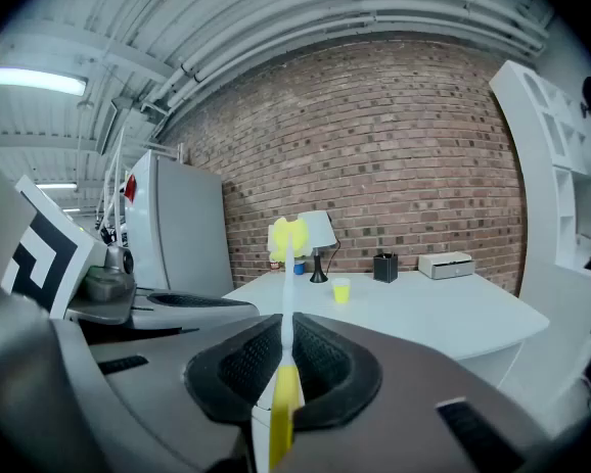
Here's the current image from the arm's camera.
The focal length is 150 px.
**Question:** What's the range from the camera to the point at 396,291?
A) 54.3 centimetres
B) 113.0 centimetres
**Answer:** A) 54.3 centimetres

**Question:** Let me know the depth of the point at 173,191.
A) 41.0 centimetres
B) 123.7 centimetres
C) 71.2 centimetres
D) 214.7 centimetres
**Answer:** C) 71.2 centimetres

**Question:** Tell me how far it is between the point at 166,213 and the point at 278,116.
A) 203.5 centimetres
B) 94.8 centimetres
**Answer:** B) 94.8 centimetres

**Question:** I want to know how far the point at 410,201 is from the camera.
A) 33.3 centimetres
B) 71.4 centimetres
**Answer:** B) 71.4 centimetres

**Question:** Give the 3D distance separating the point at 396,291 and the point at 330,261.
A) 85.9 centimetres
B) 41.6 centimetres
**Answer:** B) 41.6 centimetres

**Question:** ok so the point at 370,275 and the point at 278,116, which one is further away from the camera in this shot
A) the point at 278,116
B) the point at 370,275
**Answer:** A) the point at 278,116

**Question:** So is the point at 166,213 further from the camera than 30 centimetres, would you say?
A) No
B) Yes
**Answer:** B) Yes

